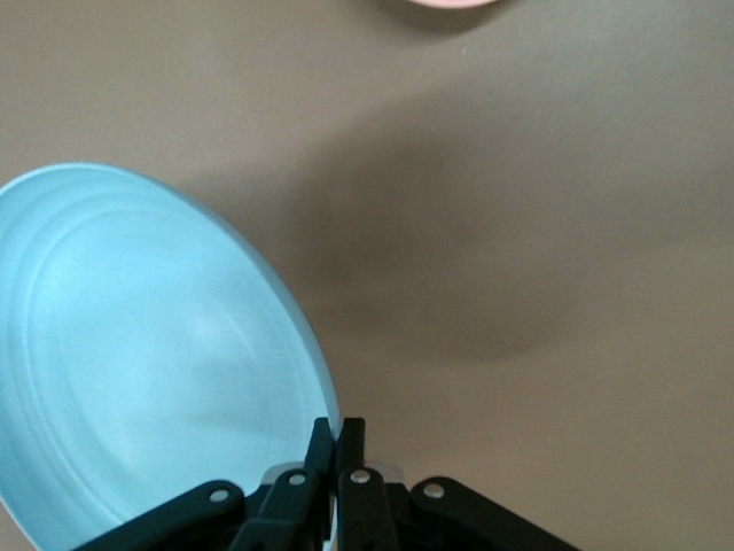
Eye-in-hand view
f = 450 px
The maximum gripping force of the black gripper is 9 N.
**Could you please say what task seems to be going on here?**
Gripping or moving a blue plate

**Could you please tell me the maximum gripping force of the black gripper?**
9 N

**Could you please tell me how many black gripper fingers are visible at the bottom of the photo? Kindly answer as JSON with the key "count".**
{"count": 2}

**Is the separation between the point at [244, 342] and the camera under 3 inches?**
No

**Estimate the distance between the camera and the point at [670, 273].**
12.3 inches from the camera.

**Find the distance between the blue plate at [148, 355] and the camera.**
It's roughly 7.5 inches from the lens.

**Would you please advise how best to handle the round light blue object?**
Please grip it gently but firmly by its rim and keep it steady so that it does not slip.

